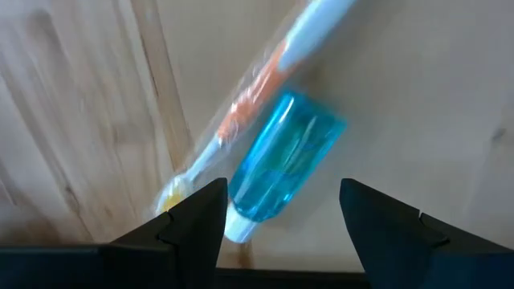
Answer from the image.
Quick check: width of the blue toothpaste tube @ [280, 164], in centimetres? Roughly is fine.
approx. 4 centimetres

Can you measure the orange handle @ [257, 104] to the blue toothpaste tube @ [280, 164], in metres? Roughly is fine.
approx. 0.03 metres

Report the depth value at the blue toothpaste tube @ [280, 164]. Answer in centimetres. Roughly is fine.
approx. 14 centimetres

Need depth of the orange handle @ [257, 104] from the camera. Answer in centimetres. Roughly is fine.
approx. 14 centimetres

